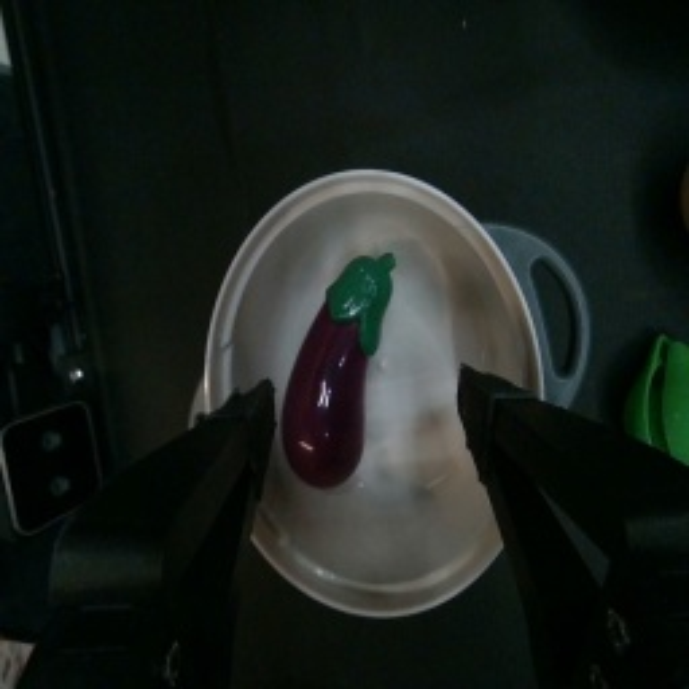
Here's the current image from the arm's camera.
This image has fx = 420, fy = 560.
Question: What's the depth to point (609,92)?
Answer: Estimated at 7.0 inches.

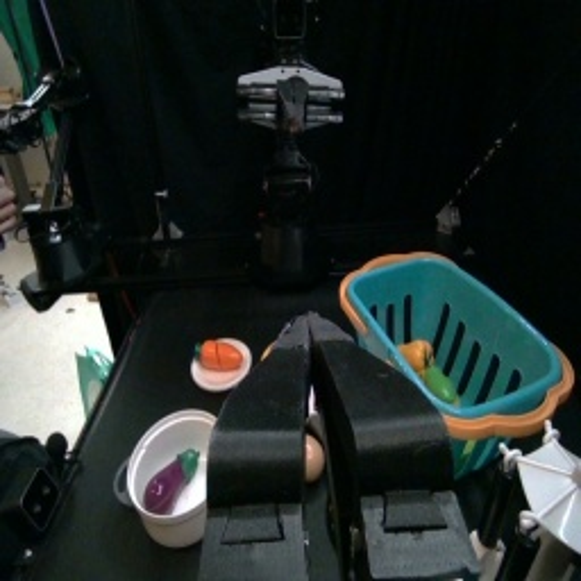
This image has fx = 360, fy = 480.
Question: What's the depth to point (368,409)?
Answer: Estimated at 3.1 inches.

